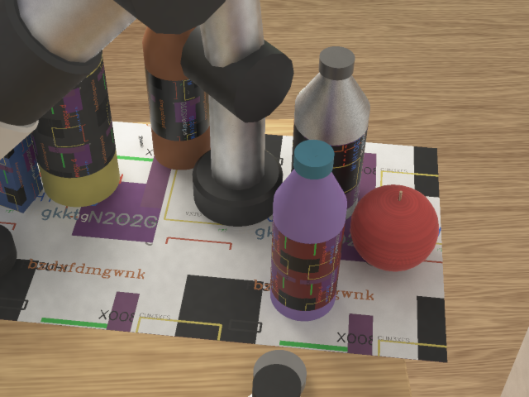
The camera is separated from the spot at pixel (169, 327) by 29.6 inches.
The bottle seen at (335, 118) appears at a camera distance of 29.3 inches.
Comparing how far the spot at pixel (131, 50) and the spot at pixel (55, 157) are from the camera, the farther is the spot at pixel (131, 50).
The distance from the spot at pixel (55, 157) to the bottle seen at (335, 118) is 10.2 inches.
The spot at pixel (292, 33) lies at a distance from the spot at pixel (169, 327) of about 72.2 inches.
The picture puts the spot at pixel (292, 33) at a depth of 97.8 inches.
